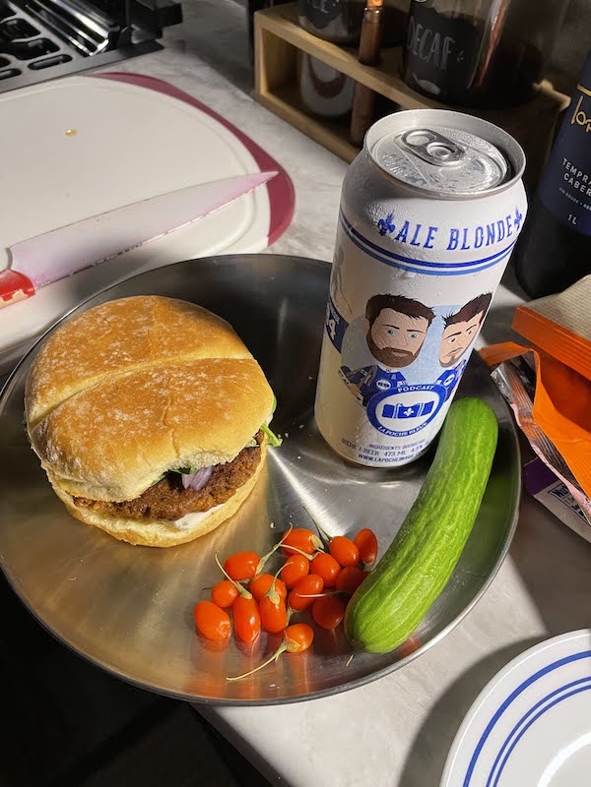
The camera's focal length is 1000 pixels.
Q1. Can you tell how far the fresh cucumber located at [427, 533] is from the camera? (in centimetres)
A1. Roughly 41.6 cm

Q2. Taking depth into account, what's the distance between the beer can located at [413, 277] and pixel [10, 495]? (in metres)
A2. Roughly 0.209 m

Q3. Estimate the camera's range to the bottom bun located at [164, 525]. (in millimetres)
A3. Roughly 438 mm

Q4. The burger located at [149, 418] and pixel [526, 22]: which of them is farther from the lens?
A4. Pixel [526, 22]

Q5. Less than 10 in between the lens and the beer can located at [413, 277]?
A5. No

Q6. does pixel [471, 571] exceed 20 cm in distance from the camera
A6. Yes

